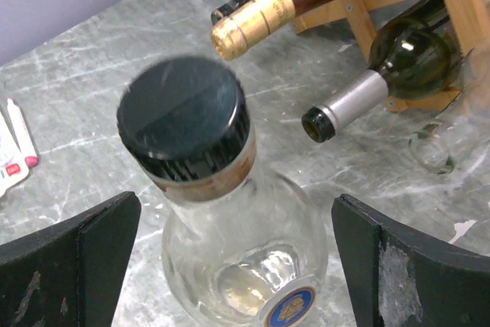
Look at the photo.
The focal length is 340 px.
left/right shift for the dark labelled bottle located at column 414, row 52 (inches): 5 to the right
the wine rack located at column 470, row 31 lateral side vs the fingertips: right
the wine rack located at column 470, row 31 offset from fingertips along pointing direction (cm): 14
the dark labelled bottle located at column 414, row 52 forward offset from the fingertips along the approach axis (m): 0.16
